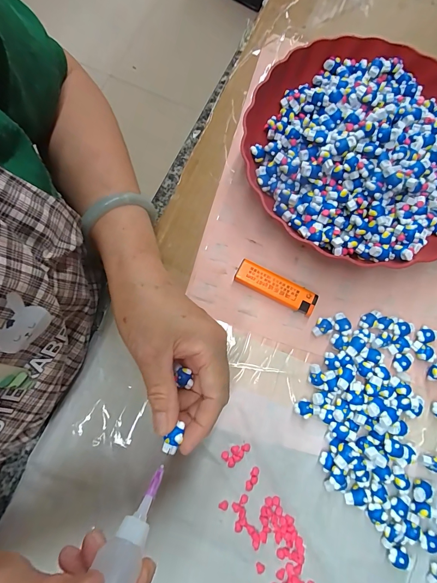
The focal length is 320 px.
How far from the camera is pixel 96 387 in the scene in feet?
0.956

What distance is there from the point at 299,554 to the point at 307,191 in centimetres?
31.7

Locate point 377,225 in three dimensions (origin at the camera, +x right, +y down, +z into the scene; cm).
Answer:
(14.9, -6.1, 28.3)

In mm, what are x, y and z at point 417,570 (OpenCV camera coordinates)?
(166, 231, 255)

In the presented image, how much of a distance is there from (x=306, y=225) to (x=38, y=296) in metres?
0.229

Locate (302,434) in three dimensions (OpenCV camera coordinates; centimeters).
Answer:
(7.6, 12.7, 28.0)

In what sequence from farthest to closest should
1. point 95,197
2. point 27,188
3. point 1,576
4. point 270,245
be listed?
point 270,245 > point 95,197 > point 27,188 > point 1,576

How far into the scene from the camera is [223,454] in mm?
277

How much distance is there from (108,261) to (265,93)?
9.19 inches

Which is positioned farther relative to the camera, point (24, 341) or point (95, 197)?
point (95, 197)

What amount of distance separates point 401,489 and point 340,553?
7.2cm

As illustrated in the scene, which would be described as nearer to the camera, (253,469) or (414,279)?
(253,469)

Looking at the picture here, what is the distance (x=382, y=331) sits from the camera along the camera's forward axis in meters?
0.291

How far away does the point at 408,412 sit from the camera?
0.893 feet

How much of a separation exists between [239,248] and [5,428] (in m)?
0.235

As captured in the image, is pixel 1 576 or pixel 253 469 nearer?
pixel 1 576

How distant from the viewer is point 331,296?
1.009ft

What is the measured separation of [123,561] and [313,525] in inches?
6.80

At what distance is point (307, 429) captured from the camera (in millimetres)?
280

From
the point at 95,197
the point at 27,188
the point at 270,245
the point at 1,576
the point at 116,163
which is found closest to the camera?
the point at 1,576

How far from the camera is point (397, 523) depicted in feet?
0.833

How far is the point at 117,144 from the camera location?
0.300m

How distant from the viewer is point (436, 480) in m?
0.271
